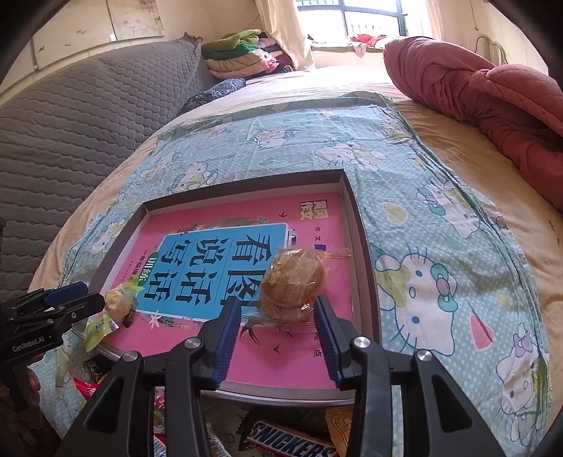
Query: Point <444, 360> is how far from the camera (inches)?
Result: 4.2
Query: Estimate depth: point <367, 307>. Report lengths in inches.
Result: 5.3
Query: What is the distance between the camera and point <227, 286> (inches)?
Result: 7.6
